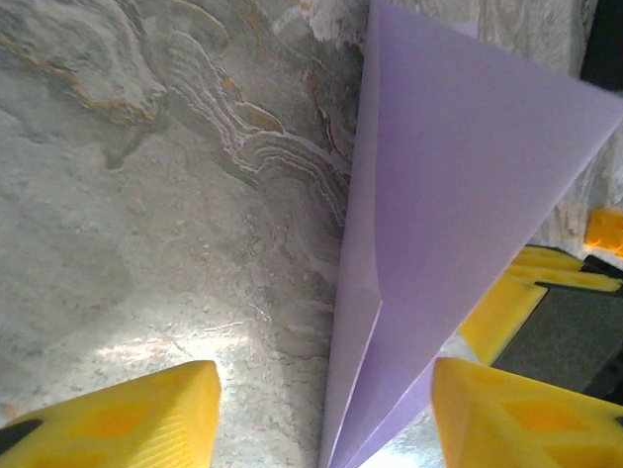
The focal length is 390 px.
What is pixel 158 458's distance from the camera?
62mm

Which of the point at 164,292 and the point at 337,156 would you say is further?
the point at 337,156

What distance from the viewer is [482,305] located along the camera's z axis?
0.140m

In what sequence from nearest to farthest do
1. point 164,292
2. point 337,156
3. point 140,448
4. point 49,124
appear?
point 140,448 → point 49,124 → point 164,292 → point 337,156

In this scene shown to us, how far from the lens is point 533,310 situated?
12.9 centimetres

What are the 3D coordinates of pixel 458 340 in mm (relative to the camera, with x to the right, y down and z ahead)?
(88, 64, 230)

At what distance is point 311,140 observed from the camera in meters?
0.128

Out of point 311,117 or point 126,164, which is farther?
point 311,117

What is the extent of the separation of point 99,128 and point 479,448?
10.2 centimetres

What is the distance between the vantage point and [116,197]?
95 mm

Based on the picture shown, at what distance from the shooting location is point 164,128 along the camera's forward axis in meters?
0.098

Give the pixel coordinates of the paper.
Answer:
(443,195)

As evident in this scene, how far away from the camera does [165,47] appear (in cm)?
9.4

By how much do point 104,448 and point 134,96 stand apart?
74 millimetres

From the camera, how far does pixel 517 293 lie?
13.1 centimetres

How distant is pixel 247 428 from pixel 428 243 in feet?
0.307

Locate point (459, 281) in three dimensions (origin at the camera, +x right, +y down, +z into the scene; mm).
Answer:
(45, 14, 116)

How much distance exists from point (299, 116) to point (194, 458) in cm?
9.6
